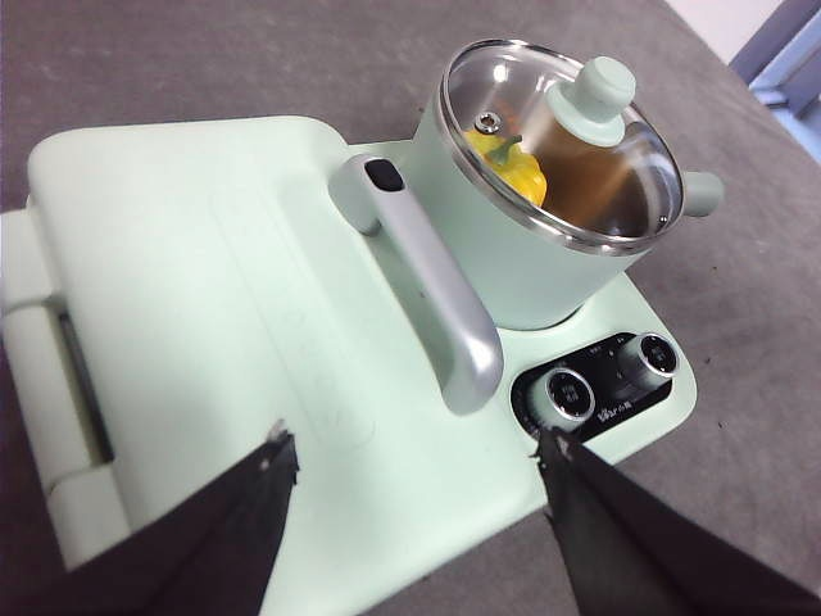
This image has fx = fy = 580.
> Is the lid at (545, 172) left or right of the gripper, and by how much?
About 83 millimeters right, I think.
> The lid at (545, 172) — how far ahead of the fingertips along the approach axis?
The lid at (545, 172) is 292 millimeters ahead.
